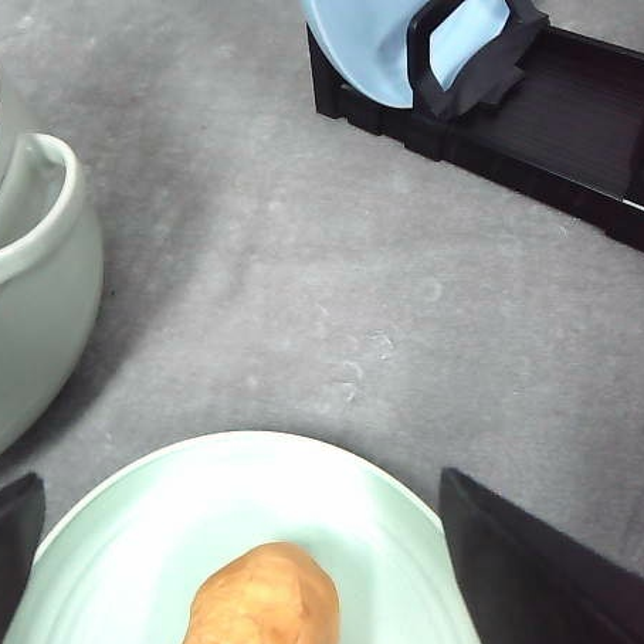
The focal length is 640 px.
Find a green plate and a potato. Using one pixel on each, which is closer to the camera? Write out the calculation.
Green plate: pixel (124, 569), depth ≈ 28.4 cm
Potato: pixel (258, 622), depth ≈ 21.3 cm
Comparison: 21.3 < 28.4
Closer to the camera: potato
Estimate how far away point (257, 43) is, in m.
0.476
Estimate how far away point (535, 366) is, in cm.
30.4
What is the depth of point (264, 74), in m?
0.455
